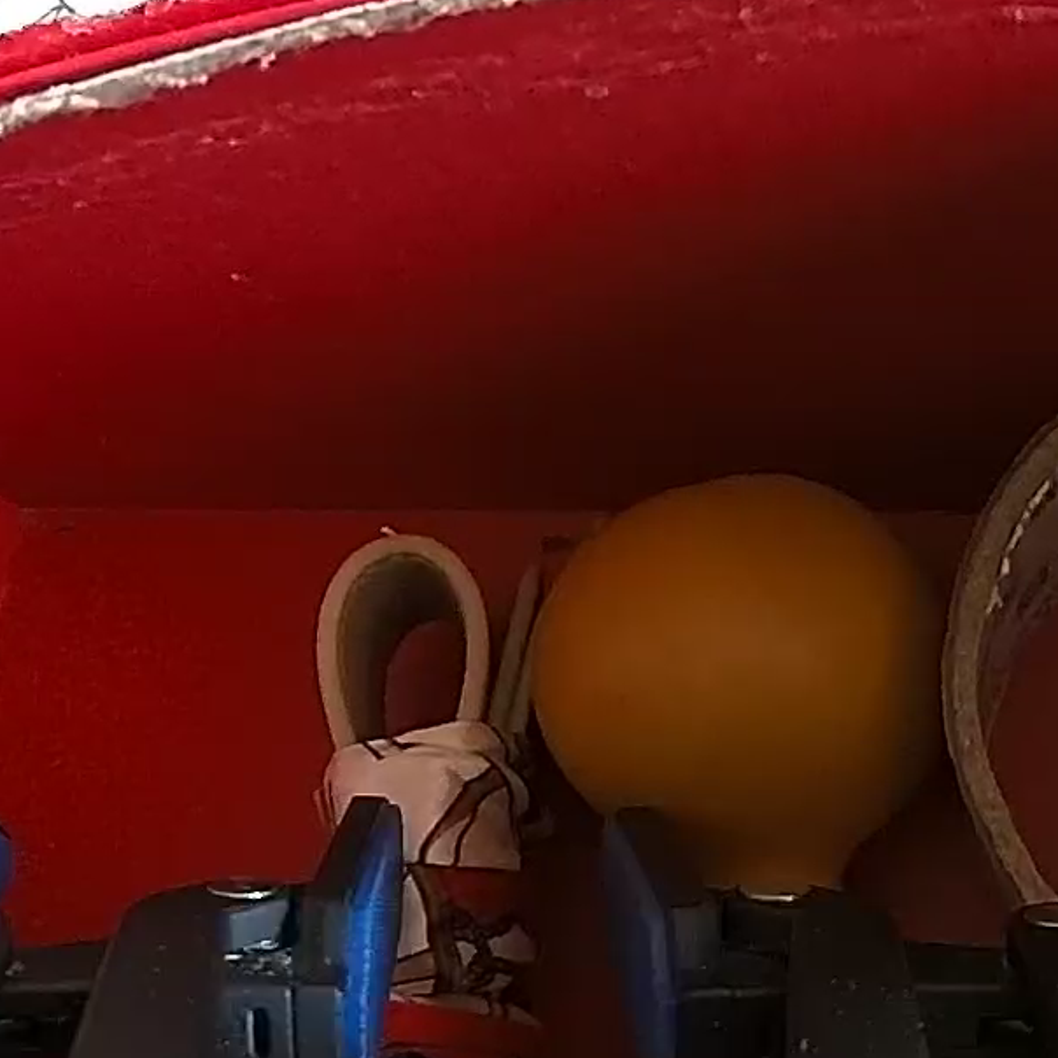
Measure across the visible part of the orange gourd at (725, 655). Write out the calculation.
True span ≈ 5.4 cm
Opposite edges: (571, 559), (922, 778)
Span in the image = √((922 − 571)² + (778 − 559)²) = 414 px
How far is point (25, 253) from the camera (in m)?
0.163
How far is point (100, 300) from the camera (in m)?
0.175
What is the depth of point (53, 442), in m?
0.237
